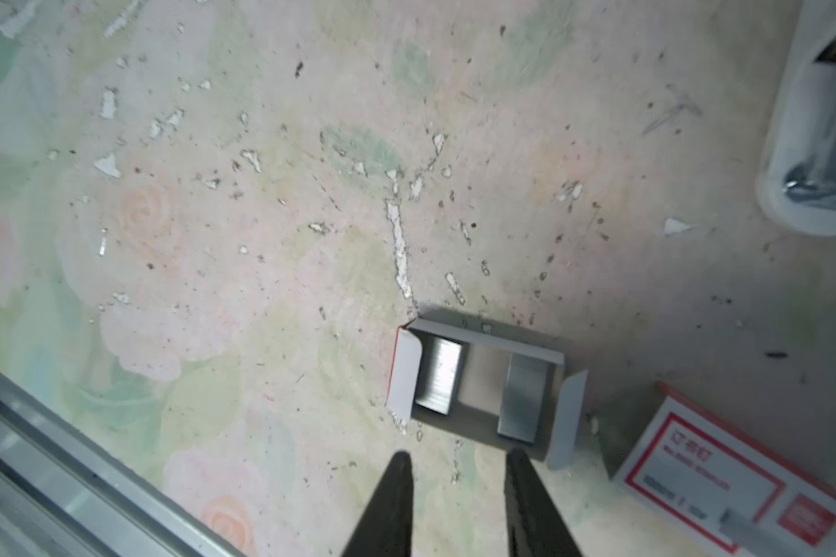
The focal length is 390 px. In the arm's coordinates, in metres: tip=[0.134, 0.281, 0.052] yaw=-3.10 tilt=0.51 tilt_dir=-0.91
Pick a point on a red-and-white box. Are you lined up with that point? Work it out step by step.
Red-and-white box: at (762, 516)
Going straight down, the gripper lands at: (483, 404)
Offset right in the picture ≈ 0.077 m
Offset up in the picture ≈ -0.015 m
Picture right, in the arm's axes = (cos(yaw), sin(yaw)) = (cos(-3.10), sin(-3.10)) = (-0.999, -0.042)
Picture up, in the arm's axes = (-sin(yaw), cos(yaw)) = (0.042, -0.999)
Move = offset right * picture right + offset up * picture up = 0.077 * (-0.999, -0.042) + (-0.015) * (0.042, -0.999) = (-0.078, 0.012) m
Goal = tip + move = (0.134, 0.281) + (-0.078, 0.012) = (0.056, 0.293) m
Length of the move = sqrt((-0.078)^2 + 0.012^2) = 0.079 m
Lined up (within 0.02 m)? 0.079 >= 0.02, so no
